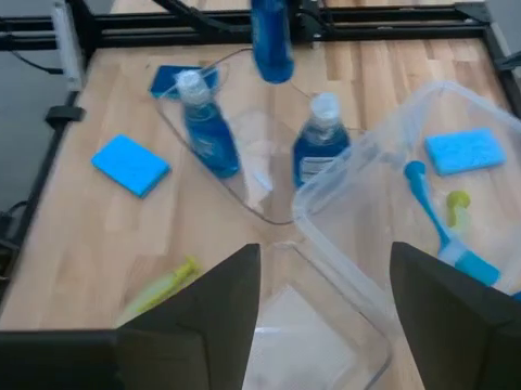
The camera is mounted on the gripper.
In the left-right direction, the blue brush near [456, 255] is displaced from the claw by 4.9 in to the right.
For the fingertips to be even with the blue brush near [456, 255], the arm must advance 6.4 in.
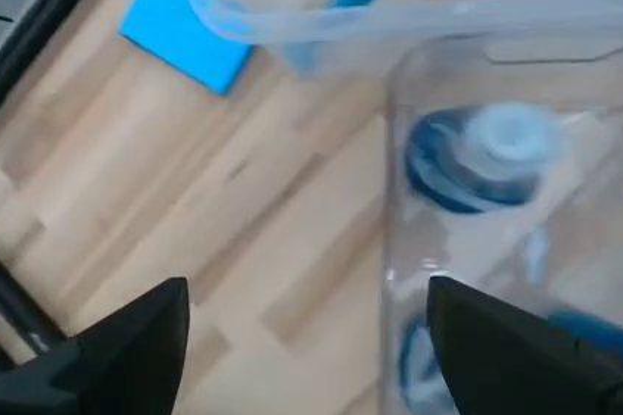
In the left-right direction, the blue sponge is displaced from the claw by 3.7 in to the left.
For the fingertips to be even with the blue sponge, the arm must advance 12.0 in.
